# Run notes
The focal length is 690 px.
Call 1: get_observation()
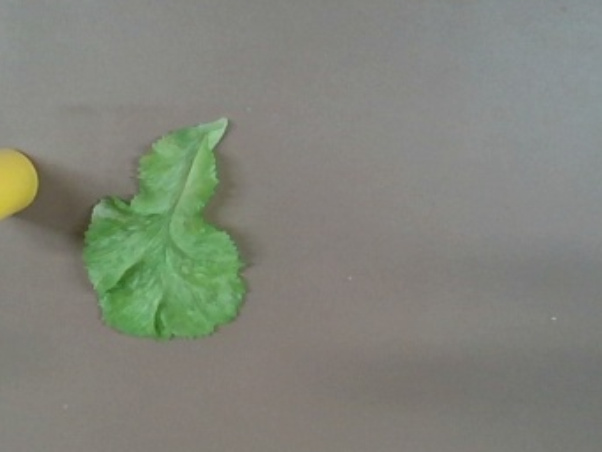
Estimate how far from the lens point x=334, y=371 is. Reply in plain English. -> Somewhere near 532 millimetres.
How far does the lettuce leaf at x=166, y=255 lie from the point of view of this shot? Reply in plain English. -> The depth is 495 millimetres.
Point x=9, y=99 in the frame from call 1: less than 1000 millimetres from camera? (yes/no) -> yes
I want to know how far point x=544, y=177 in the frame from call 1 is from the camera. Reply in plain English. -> It's 521 millimetres away.
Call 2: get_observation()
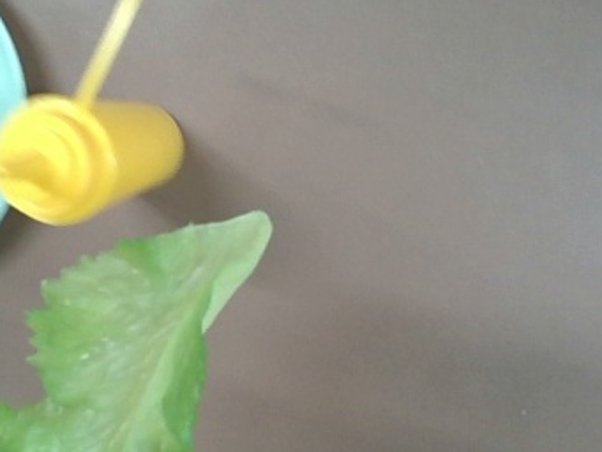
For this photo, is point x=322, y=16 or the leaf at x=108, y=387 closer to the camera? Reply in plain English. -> Closer: the leaf at x=108, y=387
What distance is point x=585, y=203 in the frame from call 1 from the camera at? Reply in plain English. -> 527 millimetres.
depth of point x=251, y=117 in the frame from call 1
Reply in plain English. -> The depth is 493 millimetres.
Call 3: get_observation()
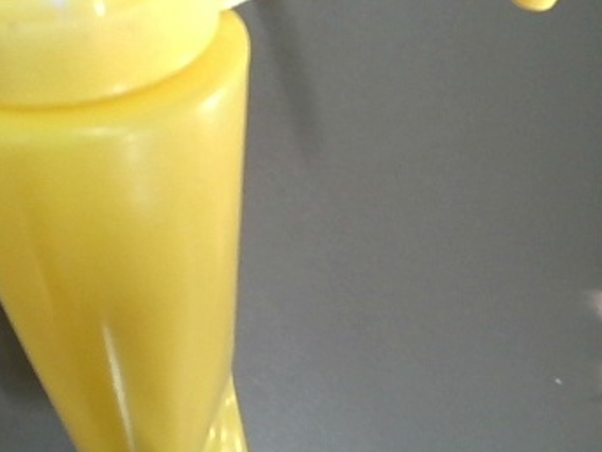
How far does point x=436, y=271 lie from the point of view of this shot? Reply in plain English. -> Close to 252 millimetres.
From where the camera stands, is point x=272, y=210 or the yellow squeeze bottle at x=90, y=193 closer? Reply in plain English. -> The yellow squeeze bottle at x=90, y=193 is closest.
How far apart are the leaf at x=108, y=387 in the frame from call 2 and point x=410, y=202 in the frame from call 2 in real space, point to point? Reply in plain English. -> Just about 251 millimetres.
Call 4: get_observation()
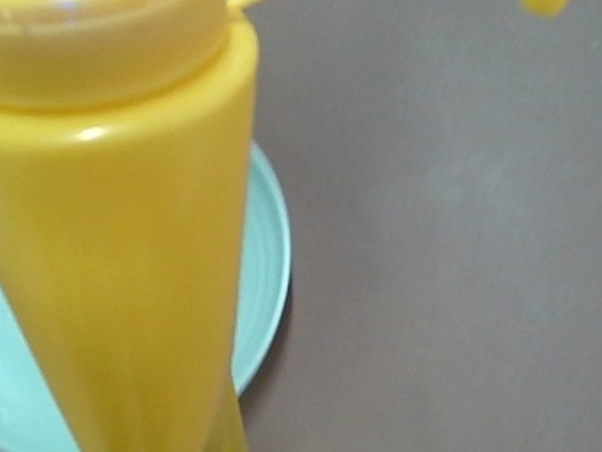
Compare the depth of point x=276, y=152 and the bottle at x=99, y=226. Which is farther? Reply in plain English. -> Probably point x=276, y=152.
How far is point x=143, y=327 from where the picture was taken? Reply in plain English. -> 78 millimetres.
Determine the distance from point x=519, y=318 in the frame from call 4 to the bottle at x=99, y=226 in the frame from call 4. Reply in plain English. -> approx 275 millimetres
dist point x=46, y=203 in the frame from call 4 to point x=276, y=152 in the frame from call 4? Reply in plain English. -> Somewhere around 303 millimetres.
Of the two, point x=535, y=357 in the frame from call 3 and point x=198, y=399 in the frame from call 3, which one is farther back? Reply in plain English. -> Point x=535, y=357 in the frame from call 3, I'd say.
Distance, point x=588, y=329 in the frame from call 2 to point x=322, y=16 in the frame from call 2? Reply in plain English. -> I get 222 millimetres.
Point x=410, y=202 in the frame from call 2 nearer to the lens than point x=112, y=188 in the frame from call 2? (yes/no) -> no
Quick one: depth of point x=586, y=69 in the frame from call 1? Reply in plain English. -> Somewhere near 510 millimetres.
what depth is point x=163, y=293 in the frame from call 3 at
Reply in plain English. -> The camera is 109 millimetres from point x=163, y=293 in the frame from call 3.
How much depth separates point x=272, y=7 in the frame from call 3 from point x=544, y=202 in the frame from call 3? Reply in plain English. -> Point x=544, y=202 in the frame from call 3 sits 68 millimetres further back.
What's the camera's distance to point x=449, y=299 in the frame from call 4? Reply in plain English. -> Depth: 323 millimetres.
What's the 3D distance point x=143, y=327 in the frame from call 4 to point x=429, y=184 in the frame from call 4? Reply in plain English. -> Around 280 millimetres.
